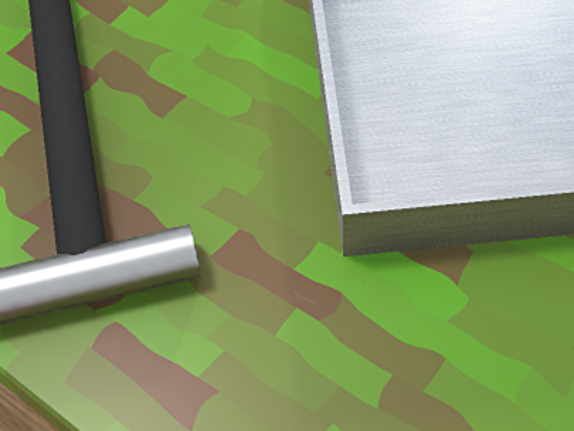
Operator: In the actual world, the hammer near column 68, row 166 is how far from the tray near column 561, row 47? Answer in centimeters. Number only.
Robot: 28.3
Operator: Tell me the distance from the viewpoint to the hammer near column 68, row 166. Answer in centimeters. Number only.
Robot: 50.0
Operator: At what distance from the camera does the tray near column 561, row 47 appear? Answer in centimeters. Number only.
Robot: 55.6
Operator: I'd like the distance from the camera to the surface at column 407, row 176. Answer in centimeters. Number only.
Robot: 51.3
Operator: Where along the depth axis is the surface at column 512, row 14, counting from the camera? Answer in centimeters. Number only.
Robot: 57.2
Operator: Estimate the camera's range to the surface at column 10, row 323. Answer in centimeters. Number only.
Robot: 48.1
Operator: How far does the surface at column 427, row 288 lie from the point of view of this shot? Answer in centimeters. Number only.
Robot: 48.0
